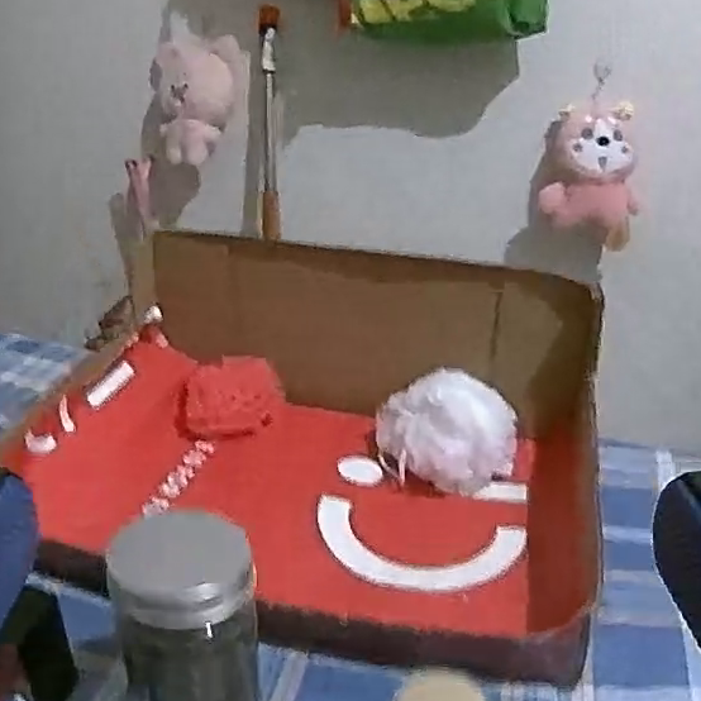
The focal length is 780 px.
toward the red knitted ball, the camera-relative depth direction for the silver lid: farther
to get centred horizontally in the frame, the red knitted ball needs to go right.
